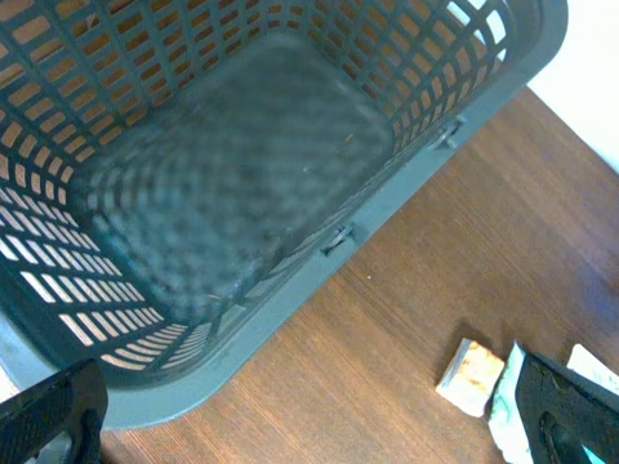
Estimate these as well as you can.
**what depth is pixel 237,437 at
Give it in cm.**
around 46.4 cm

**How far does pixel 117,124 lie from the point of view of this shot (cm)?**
around 46.0 cm

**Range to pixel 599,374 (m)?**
around 0.534 m

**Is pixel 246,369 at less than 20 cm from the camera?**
no

